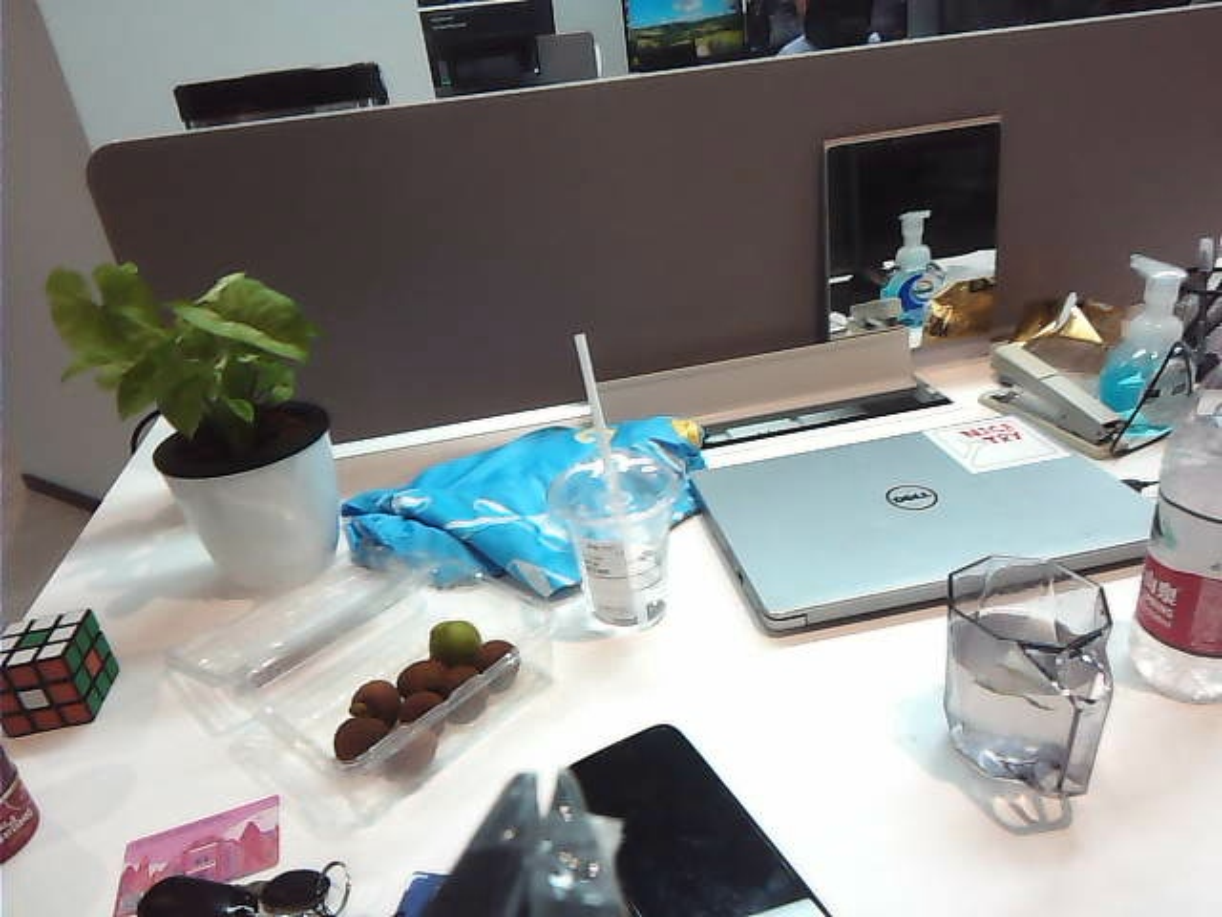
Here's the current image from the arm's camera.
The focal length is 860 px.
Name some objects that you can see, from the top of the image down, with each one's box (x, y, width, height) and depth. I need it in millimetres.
potted green plant: [46, 264, 292, 324], 660 mm
plastic water bottle: [1130, 369, 92, 334], 505 mm
silver Dell laptop: [693, 416, 460, 218], 679 mm
blue plastic bag: [342, 416, 363, 180], 722 mm
clear plastic cup: [548, 451, 134, 176], 577 mm
clear drinking glass: [945, 556, 168, 241], 433 mm
clear plastic fruit container: [168, 569, 384, 258], 626 mm
Rubik's cube: [0, 609, 118, 127], 579 mm
brown round fruit: [475, 640, 44, 52], 586 mm
brown round fruit: [397, 659, 52, 38], 565 mm
brown round fruit: [349, 680, 52, 44], 551 mm
brown round fruit: [449, 690, 40, 34], 526 mm
brown round fruit: [399, 692, 46, 30], 545 mm
brown round fruit: [334, 716, 56, 46], 520 mm
black tablet: [571, 724, 258, 193], 452 mm
brown round fruit: [388, 730, 51, 44], 505 mm
pink card: [115, 795, 164, 122], 497 mm

